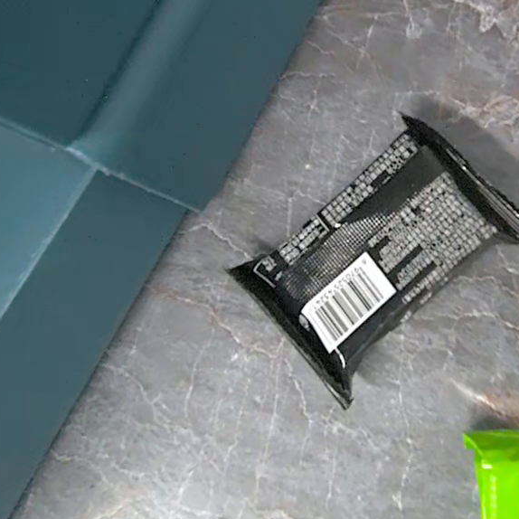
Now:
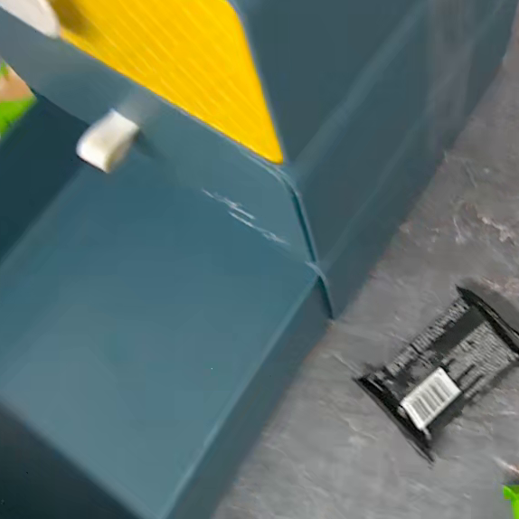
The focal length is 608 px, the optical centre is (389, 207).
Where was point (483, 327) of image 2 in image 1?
[439, 184]
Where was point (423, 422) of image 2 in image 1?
[335, 341]
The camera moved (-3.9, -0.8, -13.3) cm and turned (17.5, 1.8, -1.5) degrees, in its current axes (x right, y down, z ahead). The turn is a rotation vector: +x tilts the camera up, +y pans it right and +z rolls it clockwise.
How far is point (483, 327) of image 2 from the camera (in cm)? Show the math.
Match in image 1: (439, 184)
Lens distortion: small, but non-square pixels can throw off triangulation
Depth by eye ~ 30.9 cm
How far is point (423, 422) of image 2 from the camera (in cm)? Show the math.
Match in image 1: (335, 341)
Lens distortion: small, but non-square pixels can throw off triangulation
Depth by eye ~ 29.2 cm
